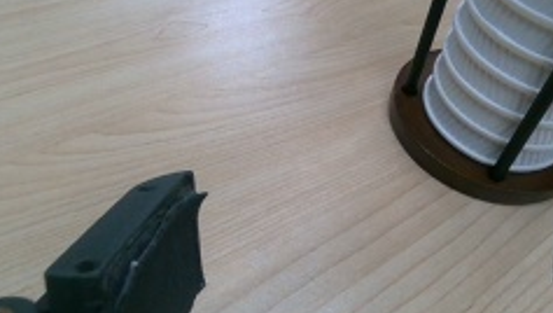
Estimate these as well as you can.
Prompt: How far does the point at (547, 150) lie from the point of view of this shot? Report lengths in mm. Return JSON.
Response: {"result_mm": 225}

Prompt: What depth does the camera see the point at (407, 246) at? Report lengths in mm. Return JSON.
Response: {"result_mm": 212}

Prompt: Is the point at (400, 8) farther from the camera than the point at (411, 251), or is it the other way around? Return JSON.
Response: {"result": "point at (400, 8)"}

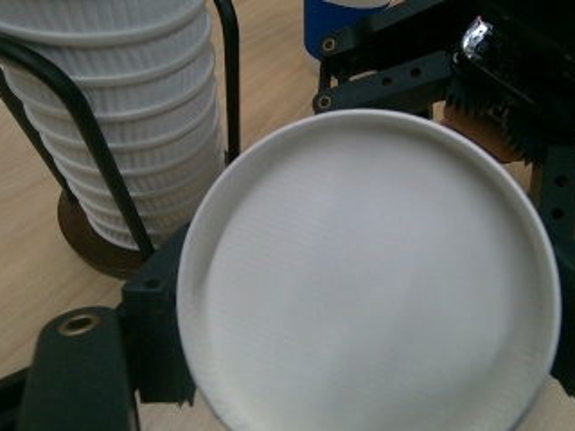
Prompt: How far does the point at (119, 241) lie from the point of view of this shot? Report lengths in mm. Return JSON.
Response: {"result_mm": 214}

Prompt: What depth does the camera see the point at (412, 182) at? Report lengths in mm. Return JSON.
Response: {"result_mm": 71}

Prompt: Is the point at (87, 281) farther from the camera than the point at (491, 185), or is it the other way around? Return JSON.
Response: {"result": "point at (87, 281)"}

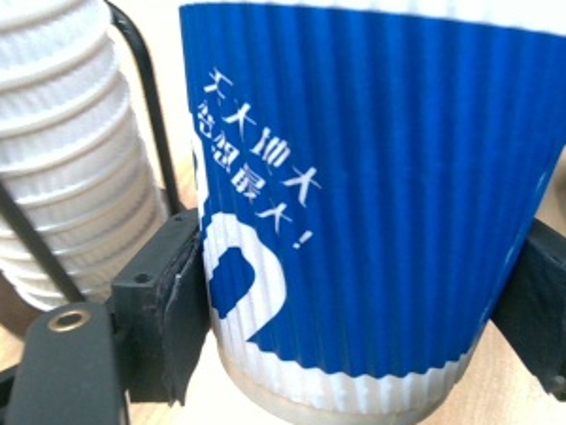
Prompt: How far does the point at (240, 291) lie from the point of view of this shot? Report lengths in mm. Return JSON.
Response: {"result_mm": 70}

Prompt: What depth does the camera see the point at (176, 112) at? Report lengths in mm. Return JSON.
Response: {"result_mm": 335}

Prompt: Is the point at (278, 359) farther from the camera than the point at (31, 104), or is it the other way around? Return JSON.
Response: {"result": "point at (31, 104)"}

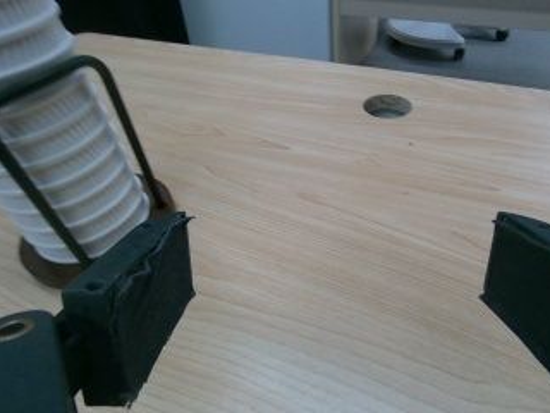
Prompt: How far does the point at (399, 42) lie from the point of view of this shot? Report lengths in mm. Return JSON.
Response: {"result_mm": 2008}

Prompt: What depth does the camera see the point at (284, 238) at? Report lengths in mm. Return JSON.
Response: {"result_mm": 262}

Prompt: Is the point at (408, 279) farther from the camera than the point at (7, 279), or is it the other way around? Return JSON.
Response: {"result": "point at (7, 279)"}

